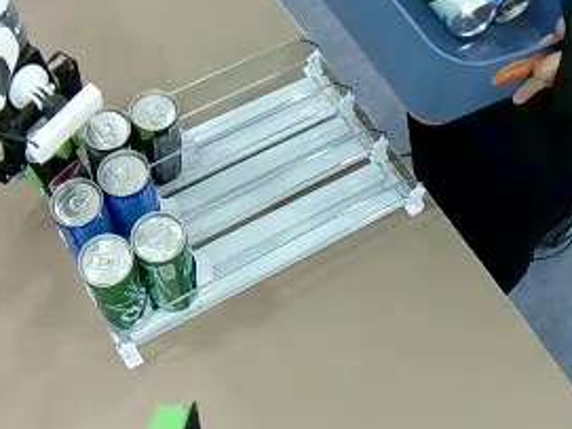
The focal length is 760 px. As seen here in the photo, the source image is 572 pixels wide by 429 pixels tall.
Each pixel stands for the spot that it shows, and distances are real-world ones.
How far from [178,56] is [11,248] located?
1.072 feet

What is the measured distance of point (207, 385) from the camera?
772 millimetres

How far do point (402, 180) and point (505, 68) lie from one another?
0.966ft

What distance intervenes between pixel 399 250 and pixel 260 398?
229 millimetres

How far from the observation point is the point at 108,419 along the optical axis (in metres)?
0.76

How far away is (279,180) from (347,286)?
15.0 centimetres

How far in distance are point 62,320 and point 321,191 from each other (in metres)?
0.33

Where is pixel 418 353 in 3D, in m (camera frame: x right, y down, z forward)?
(0.140, 0.149, 0.791)

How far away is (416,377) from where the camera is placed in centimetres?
77.8

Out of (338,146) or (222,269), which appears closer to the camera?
(222,269)

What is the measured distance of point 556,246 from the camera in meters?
1.84

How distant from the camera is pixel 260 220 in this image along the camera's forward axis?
85.8 centimetres

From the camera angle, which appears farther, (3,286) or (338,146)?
(338,146)

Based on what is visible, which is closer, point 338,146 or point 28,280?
point 28,280

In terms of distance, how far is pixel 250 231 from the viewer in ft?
2.80

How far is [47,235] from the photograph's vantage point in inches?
33.50

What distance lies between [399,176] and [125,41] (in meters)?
0.41

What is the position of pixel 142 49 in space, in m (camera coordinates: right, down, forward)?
(-0.192, -0.215, 0.979)

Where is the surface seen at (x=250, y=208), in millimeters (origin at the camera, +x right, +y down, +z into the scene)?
(-41, -7, 866)

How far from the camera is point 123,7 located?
101.5 centimetres

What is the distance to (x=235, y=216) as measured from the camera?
861mm
